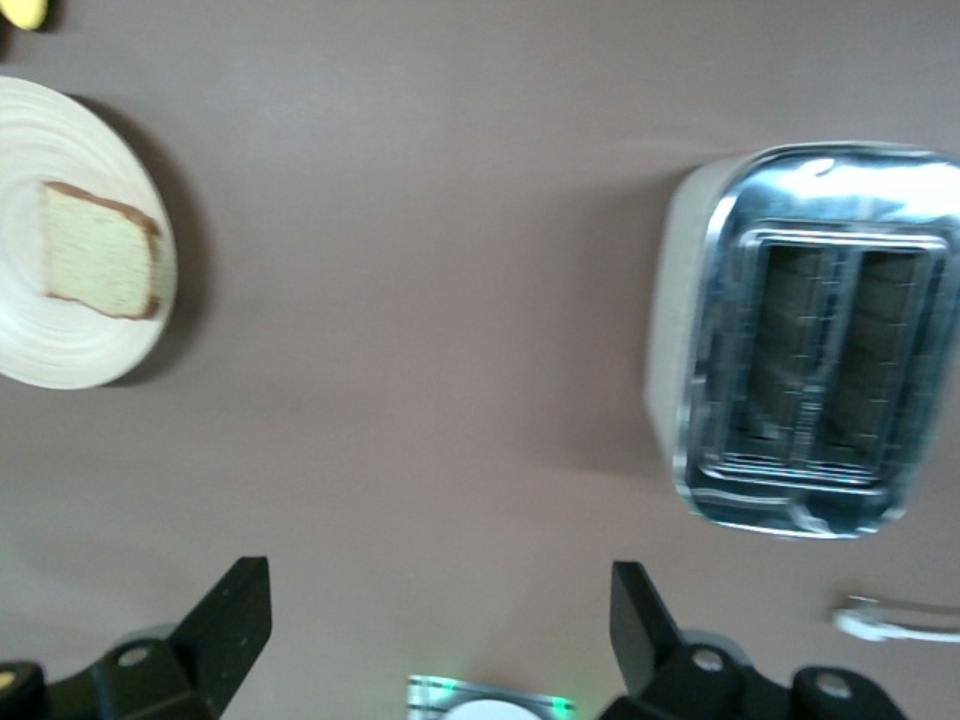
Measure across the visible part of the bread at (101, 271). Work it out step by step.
Physical size: about 11.1 cm
Edges: (101, 198), (101, 312)
Size in pixels = 312 - 198 = 114 px
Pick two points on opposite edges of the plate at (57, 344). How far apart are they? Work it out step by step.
Physical size: about 27.2 cm
Edges: (87, 110), (87, 386)
Size in pixels = 386 - 110 = 276 px
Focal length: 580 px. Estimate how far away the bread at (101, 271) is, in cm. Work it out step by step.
Distance = focal length * physical size / size in pixels = 580 * 11.1 / 114 = 56.5 cm
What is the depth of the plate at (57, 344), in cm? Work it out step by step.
Distance = focal length * physical size / size in pixels = 580 * 27.2 / 276 = 57.2 cm
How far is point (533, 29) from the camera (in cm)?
48.3
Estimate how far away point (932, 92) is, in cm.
45.4
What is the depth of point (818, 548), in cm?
57.4
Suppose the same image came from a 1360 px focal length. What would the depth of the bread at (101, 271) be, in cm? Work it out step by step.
Distance = focal length * physical size / size in pixels = 1360 * 11.1 / 114 = 132.4 cm
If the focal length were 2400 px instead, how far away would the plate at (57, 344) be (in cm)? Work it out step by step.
Distance = focal length * physical size / size in pixels = 2400 * 27.2 / 276 = 236.5 cm
